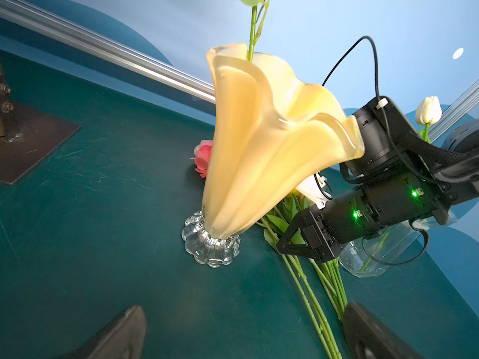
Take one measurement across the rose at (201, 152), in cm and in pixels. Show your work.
Actual size: about 5.5 cm
Edges: (198, 172), (204, 140)
Size in pixels = sqrt((204 - 198)^2 + (172 - 140)^2) = 33 px
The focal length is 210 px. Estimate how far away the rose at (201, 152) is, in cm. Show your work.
Distance = focal length * actual size / size in pixels = 210 * 5.5 / 33 = 35.0 cm
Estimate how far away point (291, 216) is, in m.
0.36
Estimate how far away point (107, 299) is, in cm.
20.6
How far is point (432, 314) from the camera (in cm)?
42.2
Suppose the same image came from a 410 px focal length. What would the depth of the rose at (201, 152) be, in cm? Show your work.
Distance = focal length * actual size / size in pixels = 410 * 5.5 / 33 = 68.3 cm
